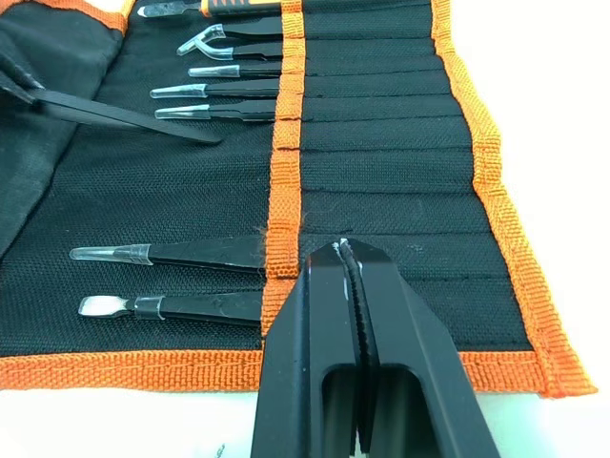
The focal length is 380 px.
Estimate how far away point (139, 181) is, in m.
0.14
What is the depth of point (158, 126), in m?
0.14
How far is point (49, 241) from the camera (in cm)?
12.2
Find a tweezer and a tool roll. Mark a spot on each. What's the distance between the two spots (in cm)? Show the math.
Tweezer: at (257, 88), depth ≈ 15.9 cm
Tool roll: at (377, 153), depth ≈ 13.2 cm
Gap in the image plane ≈ 5.6 cm
Depth gap = 15.9 - 13.2 = 2.7 cm
Total distance = sqrt(gap in the image plane^2 + depth gap^2) = sqrt(5.6^2 + 2.7^2) = 6.2 cm
